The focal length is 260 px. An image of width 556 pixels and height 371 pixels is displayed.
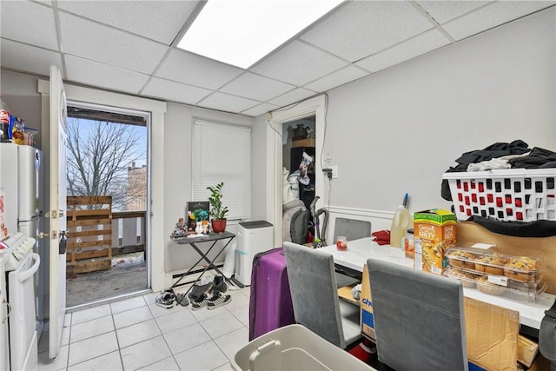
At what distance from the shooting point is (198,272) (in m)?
3.57

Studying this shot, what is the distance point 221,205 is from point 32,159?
2.16 metres

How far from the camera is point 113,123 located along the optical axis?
14.4 feet

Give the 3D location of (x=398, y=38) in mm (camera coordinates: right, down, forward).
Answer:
(856, -1045, 1822)

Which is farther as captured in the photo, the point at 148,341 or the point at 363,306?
the point at 148,341

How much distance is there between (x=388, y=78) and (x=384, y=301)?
1.98 m

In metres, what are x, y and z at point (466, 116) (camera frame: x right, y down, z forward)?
(1.35, -0.49, 1.84)

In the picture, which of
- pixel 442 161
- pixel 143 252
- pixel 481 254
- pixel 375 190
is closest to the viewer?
pixel 481 254

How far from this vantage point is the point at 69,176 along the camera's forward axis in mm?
4000

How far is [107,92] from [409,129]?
314 centimetres

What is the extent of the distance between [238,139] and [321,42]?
2.35 meters

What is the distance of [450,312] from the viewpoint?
2.88 feet

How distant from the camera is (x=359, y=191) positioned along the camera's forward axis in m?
2.54

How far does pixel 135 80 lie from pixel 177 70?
1.83 ft

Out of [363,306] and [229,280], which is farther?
[229,280]

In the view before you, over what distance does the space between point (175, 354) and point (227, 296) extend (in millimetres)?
964

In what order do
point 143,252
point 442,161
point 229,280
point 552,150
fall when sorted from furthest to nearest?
1. point 143,252
2. point 229,280
3. point 442,161
4. point 552,150

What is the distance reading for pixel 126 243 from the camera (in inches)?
190

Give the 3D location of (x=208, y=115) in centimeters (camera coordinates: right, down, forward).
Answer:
(-99, -100, 364)

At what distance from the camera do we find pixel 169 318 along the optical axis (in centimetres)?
260

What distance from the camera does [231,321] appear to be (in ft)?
8.36

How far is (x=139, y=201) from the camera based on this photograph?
484 centimetres

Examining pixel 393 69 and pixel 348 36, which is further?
pixel 393 69
